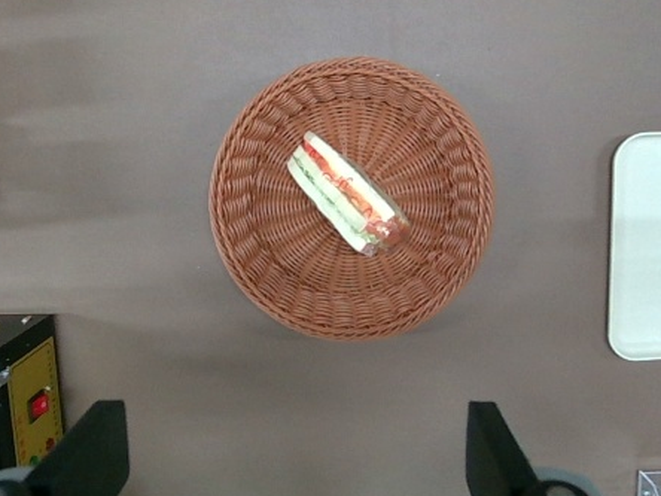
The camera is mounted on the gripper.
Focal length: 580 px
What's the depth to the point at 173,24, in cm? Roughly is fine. 59 cm
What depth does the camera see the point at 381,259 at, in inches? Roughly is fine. 24 in
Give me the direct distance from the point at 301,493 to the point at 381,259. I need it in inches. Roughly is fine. 12 in
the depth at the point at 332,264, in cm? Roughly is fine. 62 cm
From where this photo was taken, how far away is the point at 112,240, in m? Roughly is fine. 0.63 m
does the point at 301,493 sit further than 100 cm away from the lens no
